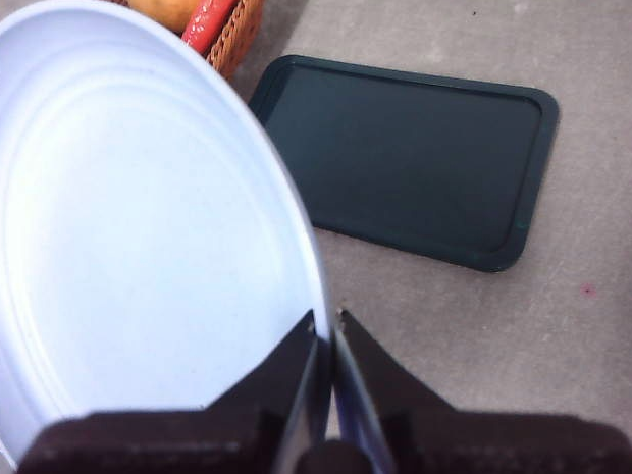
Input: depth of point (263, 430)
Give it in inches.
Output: About 2.5in.
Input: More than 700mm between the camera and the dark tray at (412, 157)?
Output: No
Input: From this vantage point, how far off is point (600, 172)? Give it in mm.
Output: Point (600, 172) sits about 347mm away.
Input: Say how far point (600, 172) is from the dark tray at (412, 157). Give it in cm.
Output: approx 14.3cm
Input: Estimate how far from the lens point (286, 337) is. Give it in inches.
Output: Point (286, 337) sits about 4.3in away.
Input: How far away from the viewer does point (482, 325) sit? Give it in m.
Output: Depth: 0.327m.
